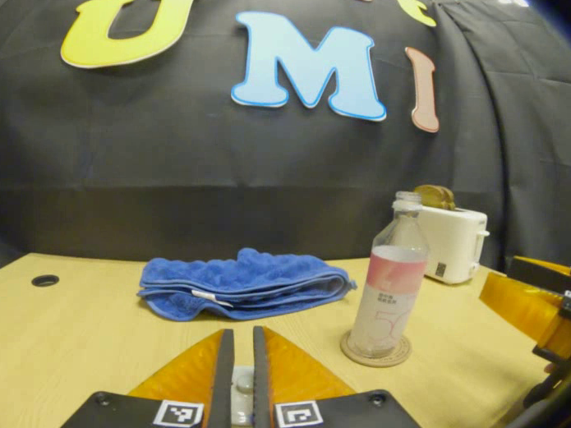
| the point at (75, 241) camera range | 17.0 in |
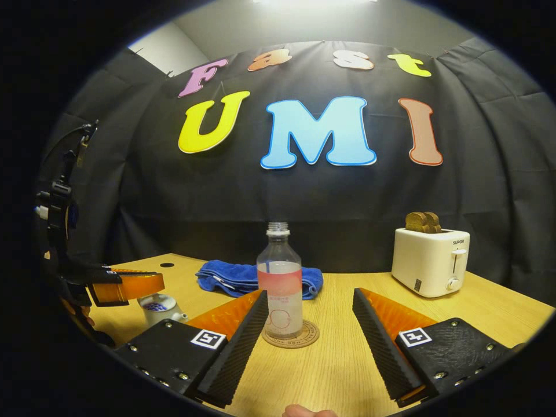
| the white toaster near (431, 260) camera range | 10.1 in |
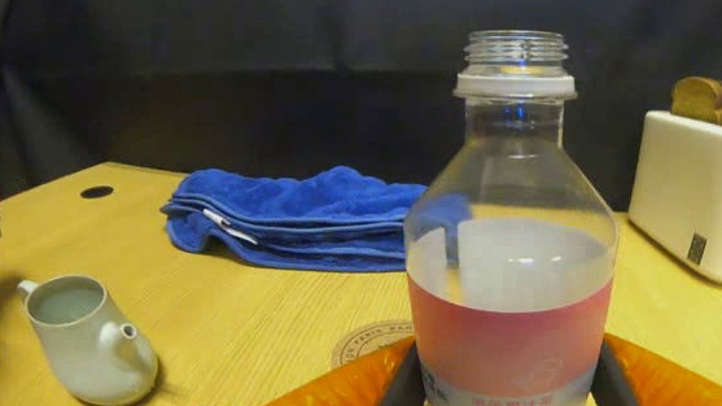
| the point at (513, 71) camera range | 3.4 in |
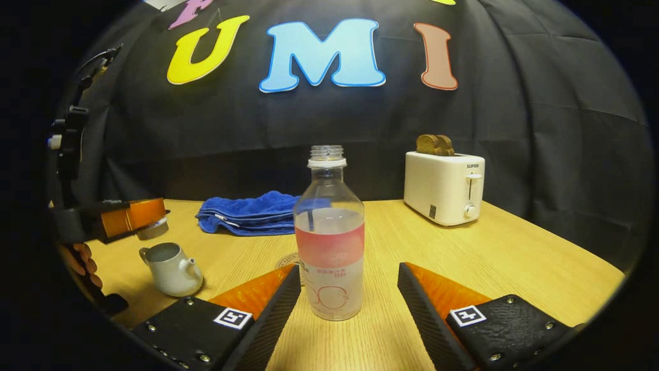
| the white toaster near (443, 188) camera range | 14.1 in |
